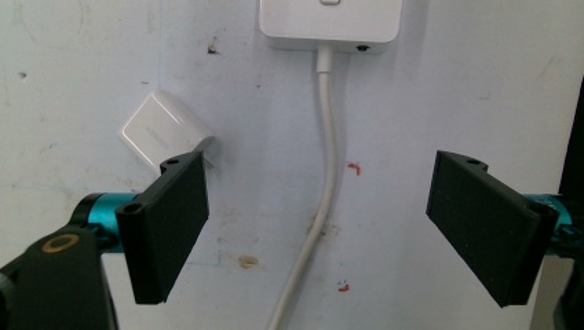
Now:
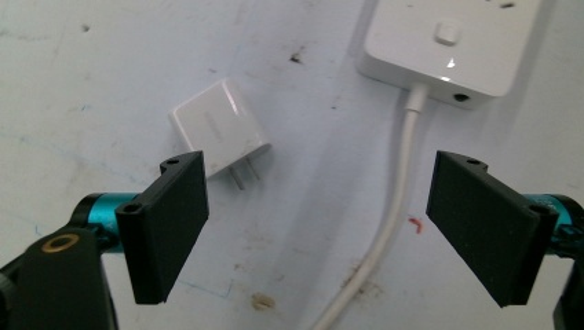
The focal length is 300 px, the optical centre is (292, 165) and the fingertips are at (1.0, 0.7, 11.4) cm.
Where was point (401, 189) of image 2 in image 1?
[332, 143]
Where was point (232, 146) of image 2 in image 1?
[177, 149]
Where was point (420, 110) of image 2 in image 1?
[330, 70]
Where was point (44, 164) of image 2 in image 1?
[40, 201]
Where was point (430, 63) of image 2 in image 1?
[323, 27]
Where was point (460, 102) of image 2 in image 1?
[365, 51]
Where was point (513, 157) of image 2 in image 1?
[427, 87]
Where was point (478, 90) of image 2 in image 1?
[372, 40]
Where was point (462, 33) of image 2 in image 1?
out of view
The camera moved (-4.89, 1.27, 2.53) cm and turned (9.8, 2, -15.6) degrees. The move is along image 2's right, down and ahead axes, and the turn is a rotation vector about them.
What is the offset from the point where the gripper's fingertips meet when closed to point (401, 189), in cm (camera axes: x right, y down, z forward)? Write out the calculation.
In image 1: (332, 143)
Lens distortion: small
With the camera's turn undone = (332, 143) rotated by (-9.8, -2, 15.6) degrees = (319, 204)
Parallax in x = 319 - 401 = -82 px
Pixels from centre = 319 - 292 = 27 px
Depth = (focal length * move right - pixels from centre * move ahead) / parallax = (300 * (-4.89) - 27 * 2.53) / (-82) = (-1467 - 68.31) / (-82) = -1535.31 / (-82) = 18.7 cm
Right of the camera = (x - centre x) * depth / focal length = (401 - 292) * 18.7 / 300 = 6.8 cm
Down from the camera = (y - centre y) * depth / focal length = (189 - 165) * 18.7 / 300 = 1.5 cm
From the fingertips = (right, down, depth) - fingertips = (6.8, 1.5, 18.7) - (1.0, 0.7, 11.4) = (5.8, 0.8, 7.3) cm
Between the fingers? no
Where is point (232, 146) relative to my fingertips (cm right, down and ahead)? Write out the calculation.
In image 1: (177, 149)
Lens distortion: small
With the camera's turn undone = (177, 149) rotated by (-9.8, -2, 15.6) degrees = (167, 168)
Parallax in x = 167 - 232 = -65 px
Pixels from centre = 167 - 292 = -125 px
Depth = (focal length * move right - pixels from centre * move ahead) / parallax = (300 * (-4.89) - (-125) * 2.53) / (-65) = (-1467 - (-316.25)) / (-65) = -1150.75 / (-65) = 17.7 cm
Right of the camera = (x - centre x) * depth / focal length = (232 - 292) * 17.7 / 300 = -3.5 cm
Down from the camera = (y - centre y) * depth / focal length = (146 - 165) * 17.7 / 300 = -1.1 cm
From the fingertips = (right, down, depth) - fingertips = (-3.5, -1.1, 17.7) - (1.0, 0.7, 11.4) = (-4.5, -1.8, 6.3) cm
Between the fingers? no
